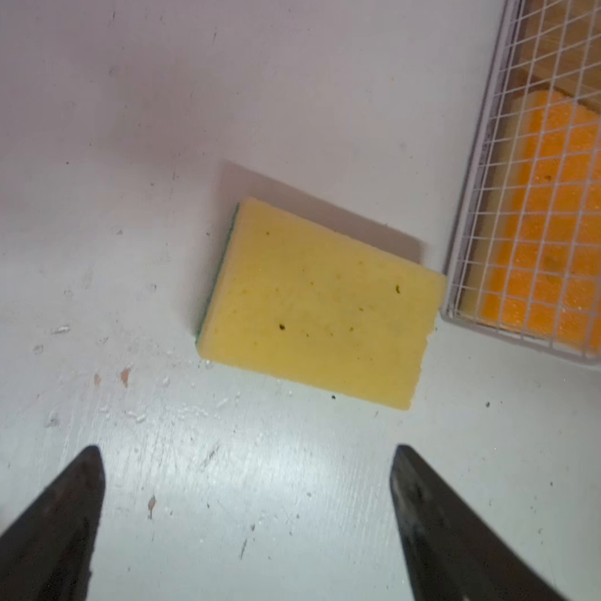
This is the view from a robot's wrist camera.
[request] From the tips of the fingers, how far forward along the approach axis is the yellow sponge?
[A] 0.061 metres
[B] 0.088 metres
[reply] [B]
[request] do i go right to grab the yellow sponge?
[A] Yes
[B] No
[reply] [A]
